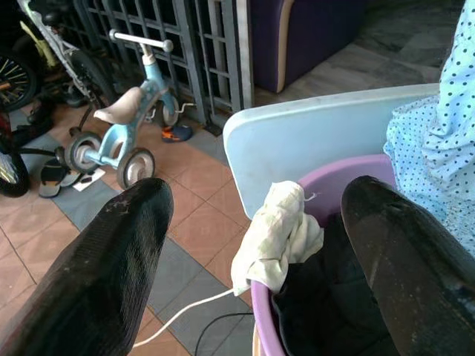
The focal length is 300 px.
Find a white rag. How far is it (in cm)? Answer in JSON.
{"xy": [278, 233], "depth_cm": 31.2}
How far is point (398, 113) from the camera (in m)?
0.34
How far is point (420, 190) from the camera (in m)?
0.32
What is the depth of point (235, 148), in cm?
39.6
